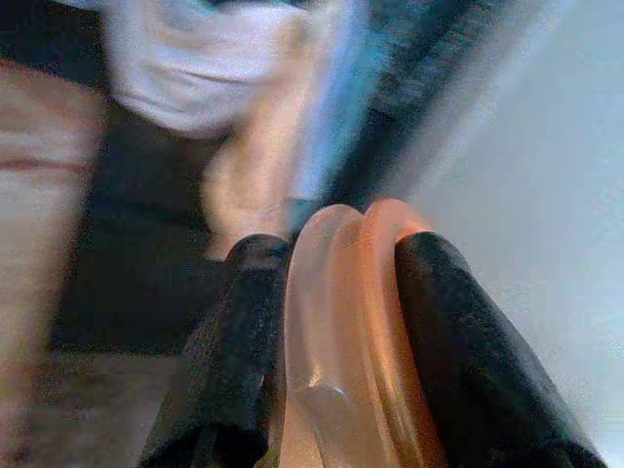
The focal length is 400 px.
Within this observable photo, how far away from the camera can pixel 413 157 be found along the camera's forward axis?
784 millimetres

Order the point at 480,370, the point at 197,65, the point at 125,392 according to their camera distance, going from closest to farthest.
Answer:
1. the point at 480,370
2. the point at 197,65
3. the point at 125,392

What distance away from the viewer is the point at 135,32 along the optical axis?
1.223ft

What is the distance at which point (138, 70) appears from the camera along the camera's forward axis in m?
0.380

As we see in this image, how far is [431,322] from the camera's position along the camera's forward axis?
6.6 centimetres

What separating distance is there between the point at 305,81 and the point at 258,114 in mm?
52

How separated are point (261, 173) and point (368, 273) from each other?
31.3cm

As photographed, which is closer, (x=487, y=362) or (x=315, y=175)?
(x=487, y=362)

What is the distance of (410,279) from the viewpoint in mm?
75

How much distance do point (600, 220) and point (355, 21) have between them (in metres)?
0.390

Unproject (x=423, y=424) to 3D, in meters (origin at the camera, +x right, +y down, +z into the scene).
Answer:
(0.017, 0.029, 0.061)

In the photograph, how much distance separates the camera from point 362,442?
0.206 ft

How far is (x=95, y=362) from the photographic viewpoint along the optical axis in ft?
2.764

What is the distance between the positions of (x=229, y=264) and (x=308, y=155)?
315 millimetres

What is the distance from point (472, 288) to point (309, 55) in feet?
1.049

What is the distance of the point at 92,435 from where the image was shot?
840 millimetres

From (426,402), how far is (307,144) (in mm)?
335

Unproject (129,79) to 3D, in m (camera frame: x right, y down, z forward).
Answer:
(-0.181, -0.153, 0.385)

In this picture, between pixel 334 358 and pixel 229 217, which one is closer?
pixel 334 358

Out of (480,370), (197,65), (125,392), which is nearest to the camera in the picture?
(480,370)

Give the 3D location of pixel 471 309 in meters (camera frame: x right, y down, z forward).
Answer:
(0.025, 0.012, 0.063)

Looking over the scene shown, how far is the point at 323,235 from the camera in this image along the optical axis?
0.304 ft
